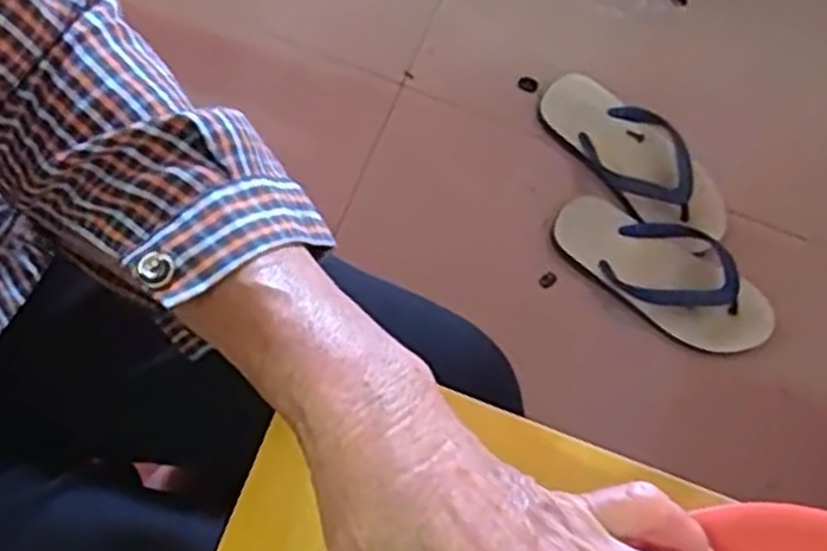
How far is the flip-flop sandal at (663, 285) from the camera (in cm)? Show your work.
Opposite edges: (576, 198), (764, 345)
Physical span ~ 24.4 cm
Span in the image = sqrt((764 - 576)**2 + (345 - 198)**2) = 239 px
Focal length ~ 870 px
Distance from the camera = focal length * physical span / span in the image = 870 * 24.4 / 239 = 88.8 cm
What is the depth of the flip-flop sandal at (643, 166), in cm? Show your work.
Opposite edges: (560, 76), (720, 240)
Physical span ~ 24.4 cm
Span in the image = sqrt((720 - 560)**2 + (240 - 76)**2) = 229 px
Distance from the camera = focal length * physical span / span in the image = 870 * 24.4 / 229 = 92.7 cm
